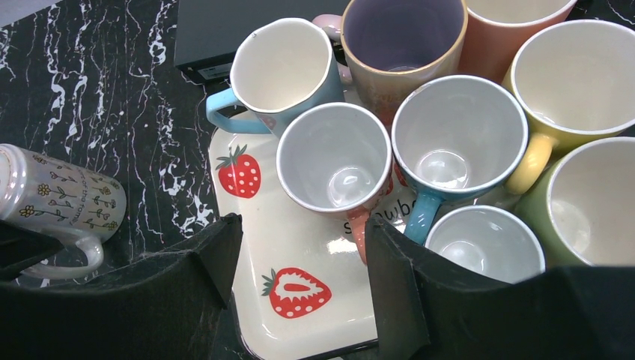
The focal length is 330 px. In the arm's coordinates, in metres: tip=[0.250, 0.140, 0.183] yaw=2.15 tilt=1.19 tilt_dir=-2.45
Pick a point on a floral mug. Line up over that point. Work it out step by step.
Floral mug: pixel (62, 202)
Where the gripper would land: (358, 252)
Error right in the image ≈ -0.266 m
Error up in the image ≈ 0.048 m
Image right, in the arm's axes = (cos(yaw), sin(yaw)) = (cos(2.15), sin(2.15)) = (-0.547, 0.837)
Image up, in the arm's axes = (-sin(yaw), cos(yaw)) = (-0.837, -0.547)
Move = error right × image right + error up × image up = -0.266 × (-0.547, 0.837) + 0.048 × (-0.837, -0.547) = (0.105, -0.249) m
Goal = tip + move = (0.250, 0.140) + (0.105, -0.249) = (0.355, -0.109) m
Distance to move = √(0.105² + (-0.249)²) = 0.270 m
Lined up to begin with (within 0.02 m)? 0.270 ≥ 0.02, so no
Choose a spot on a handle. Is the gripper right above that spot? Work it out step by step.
Handle: pixel (528, 172)
Where the gripper would land: (358, 252)
Error right in the image ≈ 0.122 m
Error up in the image ≈ 0.037 m
Image right, in the arm's axes = (cos(yaw), sin(yaw)) = (cos(2.15), sin(2.15)) = (-0.547, 0.837)
Image up, in the arm's axes = (-sin(yaw), cos(yaw)) = (-0.837, -0.547)
Move = error right × image right + error up × image up = 0.122 × (-0.547, 0.837) + 0.037 × (-0.837, -0.547) = (-0.098, 0.082) m
Goal = tip + move = (0.250, 0.140) + (-0.098, 0.082) = (0.152, 0.222) m
Distance to move = √((-0.098)² + 0.082²) = 0.128 m
Lined up (within 0.02 m)? 0.128 ≥ 0.02, so no
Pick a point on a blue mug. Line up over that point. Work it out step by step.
Blue mug: pixel (285, 73)
Where the gripper would land: (358, 252)
Error right in the image ≈ -0.037 m
Error up in the image ≈ 0.137 m
Image right, in the arm's axes = (cos(yaw), sin(yaw)) = (cos(2.15), sin(2.15)) = (-0.547, 0.837)
Image up, in the arm's axes = (-sin(yaw), cos(yaw)) = (-0.837, -0.547)
Move = error right × image right + error up × image up = -0.037 × (-0.547, 0.837) + 0.137 × (-0.837, -0.547) = (-0.094, -0.106) m
Goal = tip + move = (0.250, 0.140) + (-0.094, -0.106) = (0.156, 0.034) m
Distance to move = √((-0.094)² + (-0.106)²) = 0.142 m
Lined up to begin with (within 0.02 m)? 0.142 ≥ 0.02, so no
